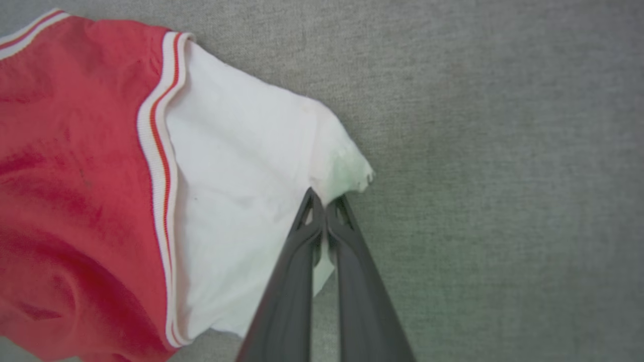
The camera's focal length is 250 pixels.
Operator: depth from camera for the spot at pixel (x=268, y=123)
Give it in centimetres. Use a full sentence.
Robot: From the lens, the spot at pixel (x=268, y=123) is about 11.6 centimetres away.
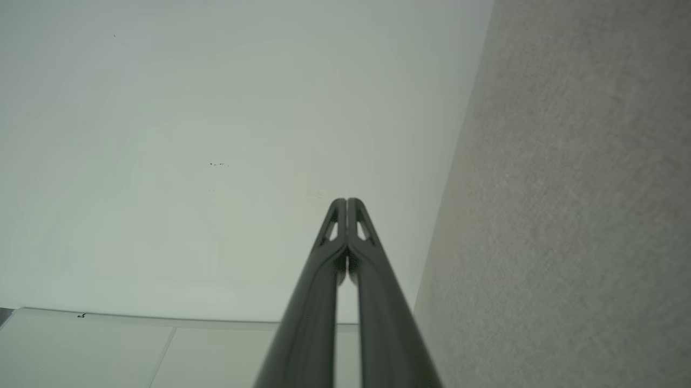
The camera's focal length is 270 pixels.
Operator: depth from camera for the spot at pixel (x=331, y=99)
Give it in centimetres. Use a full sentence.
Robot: From the lens, the spot at pixel (x=331, y=99) is about 55.1 centimetres away.
